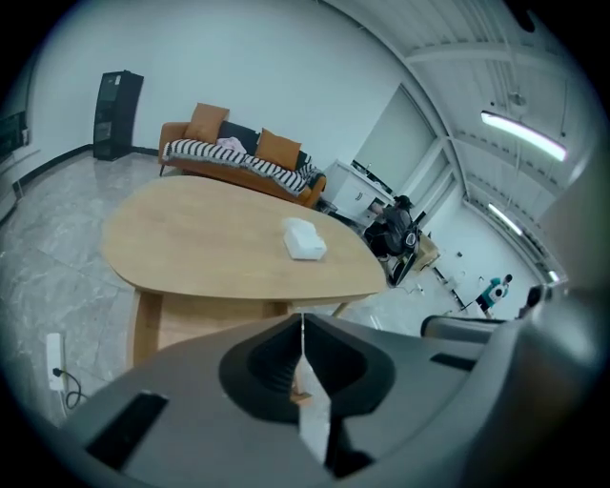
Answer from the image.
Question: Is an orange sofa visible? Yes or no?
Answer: Yes

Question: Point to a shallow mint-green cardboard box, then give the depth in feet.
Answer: I can't answer that: there isn't a shallow mint-green cardboard box in the photo.

